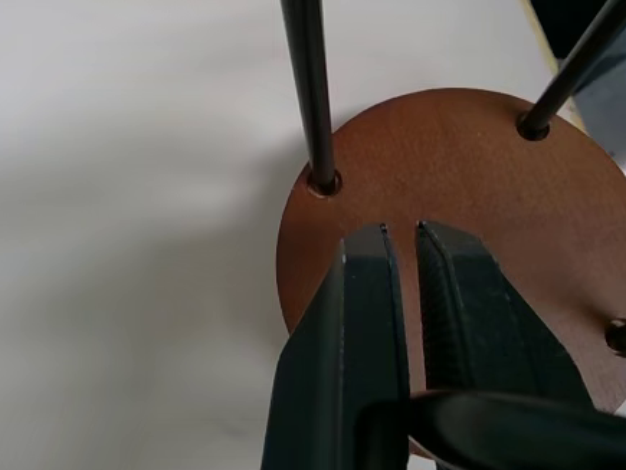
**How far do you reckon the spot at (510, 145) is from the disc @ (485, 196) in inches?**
0.7 inches

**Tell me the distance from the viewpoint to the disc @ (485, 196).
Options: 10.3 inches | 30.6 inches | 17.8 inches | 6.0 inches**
6.0 inches

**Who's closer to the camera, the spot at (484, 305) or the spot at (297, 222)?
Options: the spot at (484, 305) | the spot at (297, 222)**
the spot at (484, 305)

